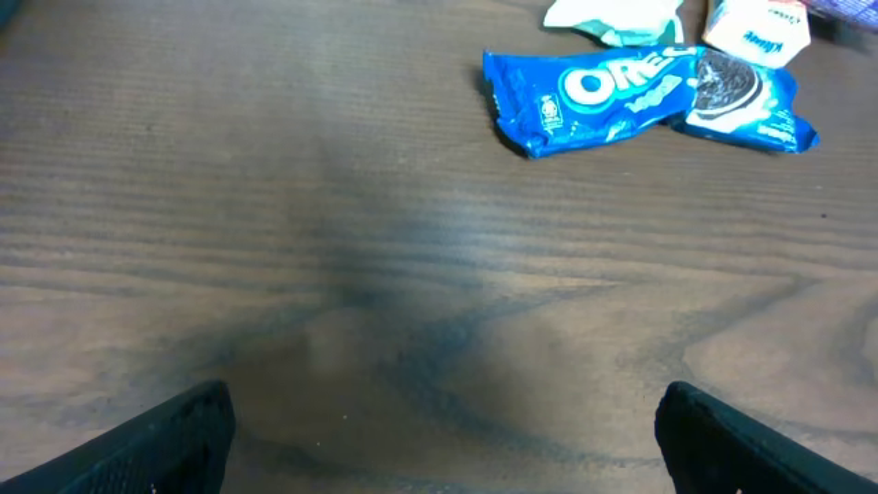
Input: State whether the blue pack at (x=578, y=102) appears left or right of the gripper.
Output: right
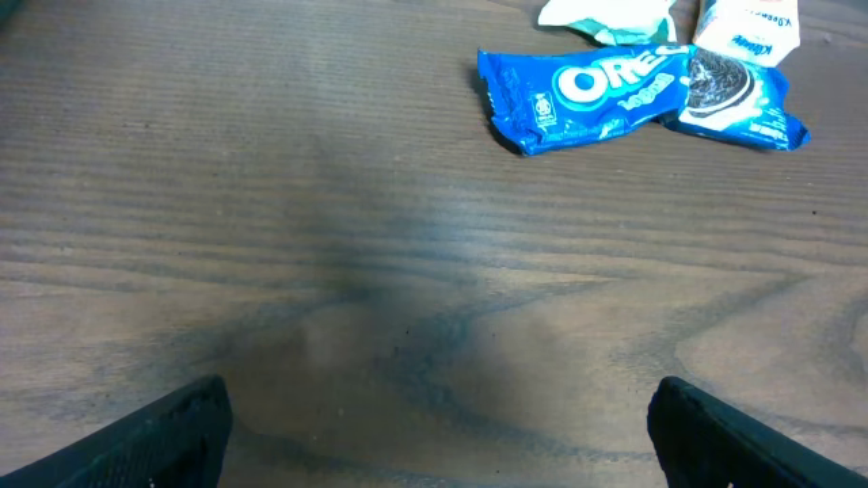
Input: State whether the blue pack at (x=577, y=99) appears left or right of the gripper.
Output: right
